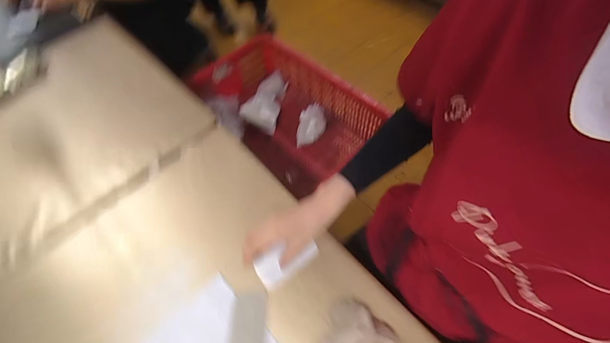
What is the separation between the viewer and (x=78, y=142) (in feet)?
1.898

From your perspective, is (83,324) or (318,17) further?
(318,17)

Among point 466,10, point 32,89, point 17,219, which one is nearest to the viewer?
point 466,10

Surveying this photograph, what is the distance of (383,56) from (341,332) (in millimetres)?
1643

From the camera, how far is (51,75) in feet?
2.200

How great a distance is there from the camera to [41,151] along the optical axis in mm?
573

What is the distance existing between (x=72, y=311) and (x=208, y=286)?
21.3 cm

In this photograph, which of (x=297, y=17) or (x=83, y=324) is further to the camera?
(x=297, y=17)

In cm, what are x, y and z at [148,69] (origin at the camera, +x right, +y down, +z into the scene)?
(-34.8, -22.7, 63.9)

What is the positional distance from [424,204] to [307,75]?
0.768 metres

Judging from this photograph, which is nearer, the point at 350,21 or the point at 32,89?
the point at 32,89

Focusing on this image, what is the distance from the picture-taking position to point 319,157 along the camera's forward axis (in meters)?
0.945

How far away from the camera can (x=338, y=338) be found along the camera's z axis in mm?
381

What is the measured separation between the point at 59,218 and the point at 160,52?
1.131 metres

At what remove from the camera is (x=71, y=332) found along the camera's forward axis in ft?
1.436

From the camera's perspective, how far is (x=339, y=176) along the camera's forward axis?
43.9 centimetres

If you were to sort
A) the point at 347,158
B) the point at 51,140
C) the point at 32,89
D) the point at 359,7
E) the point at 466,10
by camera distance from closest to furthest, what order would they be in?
the point at 466,10 < the point at 51,140 < the point at 32,89 < the point at 347,158 < the point at 359,7

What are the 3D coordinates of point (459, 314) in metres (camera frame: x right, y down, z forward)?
(0.217, 0.202, 0.404)

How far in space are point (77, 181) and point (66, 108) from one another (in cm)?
17.2

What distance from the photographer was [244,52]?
3.396 feet

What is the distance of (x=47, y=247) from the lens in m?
0.501

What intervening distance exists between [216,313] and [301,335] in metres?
0.138

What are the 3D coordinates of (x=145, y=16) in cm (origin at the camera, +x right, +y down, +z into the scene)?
(-69.0, -67.0, 124.6)
